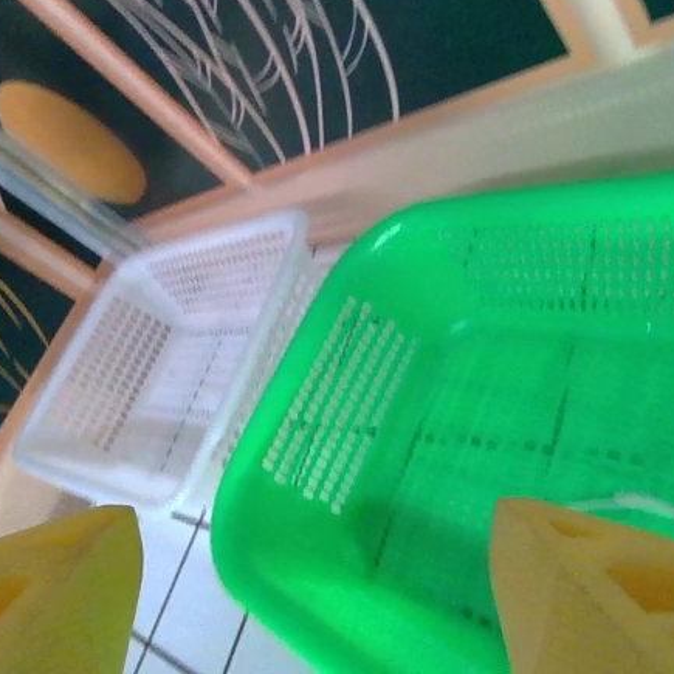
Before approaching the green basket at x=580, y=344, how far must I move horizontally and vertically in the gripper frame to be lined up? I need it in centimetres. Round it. Right 17 cm, down 11 cm
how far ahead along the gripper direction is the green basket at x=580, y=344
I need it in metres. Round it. 0.25 m
